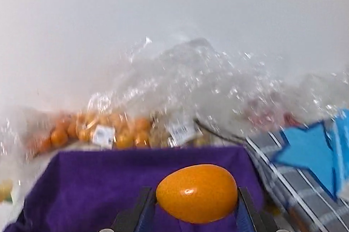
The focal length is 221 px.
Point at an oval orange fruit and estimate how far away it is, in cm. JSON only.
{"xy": [196, 193], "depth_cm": 9.7}
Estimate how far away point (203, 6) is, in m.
0.38
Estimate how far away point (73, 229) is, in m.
0.25
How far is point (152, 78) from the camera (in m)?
0.43
